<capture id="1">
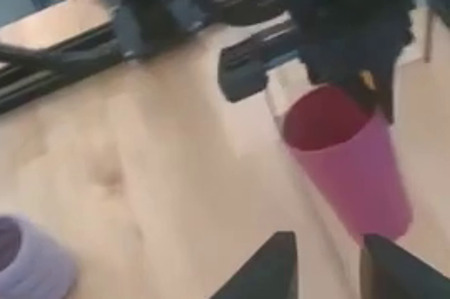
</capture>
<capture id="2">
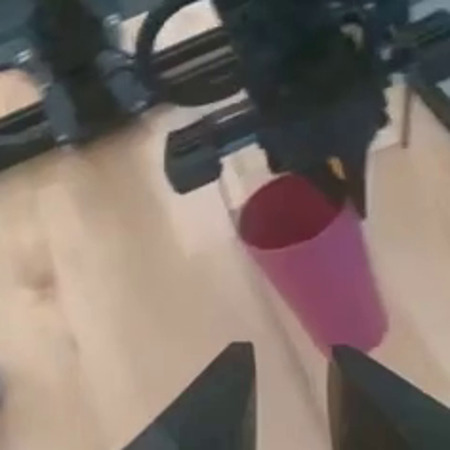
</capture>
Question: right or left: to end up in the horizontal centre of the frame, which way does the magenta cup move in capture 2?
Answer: left

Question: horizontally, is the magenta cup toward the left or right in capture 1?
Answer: right

